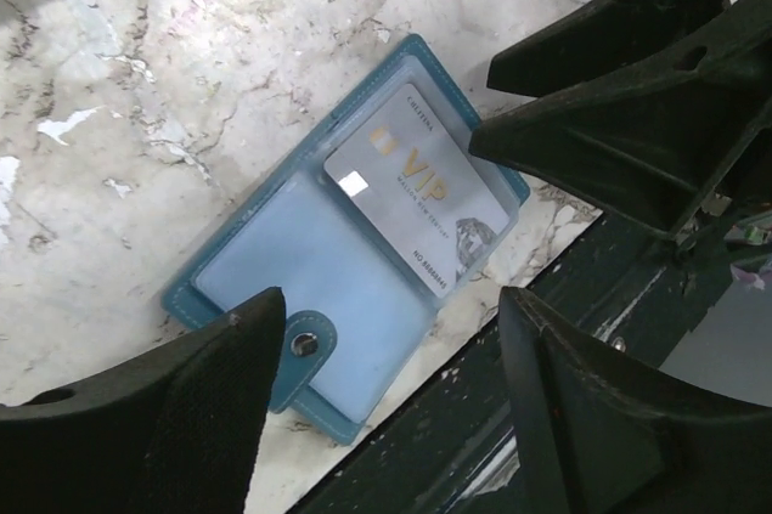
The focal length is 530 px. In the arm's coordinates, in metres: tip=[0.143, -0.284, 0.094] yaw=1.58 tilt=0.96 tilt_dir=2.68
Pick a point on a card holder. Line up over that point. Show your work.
Card holder: at (303, 243)
Where the gripper would land: (298, 270)
Offset right in the image ≈ 0.002 m
Offset up in the image ≈ 0.011 m
Image right, in the arm's axes = (cos(yaw), sin(yaw)) = (cos(1.58), sin(1.58)) = (-0.009, 1.000)
Image up, in the arm's axes = (-sin(yaw), cos(yaw)) = (-1.000, -0.009)
Move = offset right × image right + offset up × image up = 0.002 × (-0.009, 1.000) + 0.011 × (-1.000, -0.009) = (-0.011, 0.002) m
New position = tip + move = (0.143, -0.284) + (-0.011, 0.002) = (0.132, -0.282) m
Length of the move = √((-0.011)² + 0.002²) = 0.011 m
Lined up to begin with (within 0.02 m)? 0.011 < 0.02, so yes
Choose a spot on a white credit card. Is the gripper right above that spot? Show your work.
White credit card: at (399, 168)
Where the gripper would land: (298, 270)
Offset right in the image ≈ 0.044 m
Offset up in the image ≈ 0.042 m
Image right, in the arm's axes = (cos(yaw), sin(yaw)) = (cos(1.58), sin(1.58)) = (-0.009, 1.000)
Image up, in the arm's axes = (-sin(yaw), cos(yaw)) = (-1.000, -0.009)
Move = offset right × image right + offset up × image up = 0.044 × (-0.009, 1.000) + 0.042 × (-1.000, -0.009) = (-0.042, 0.044) m
New position = tip + move = (0.143, -0.284) + (-0.042, 0.044) = (0.101, -0.240) m
Length of the move = √((-0.042)² + 0.044²) = 0.061 m
Lined up (within 0.02 m)? 0.061 ≥ 0.02, so no
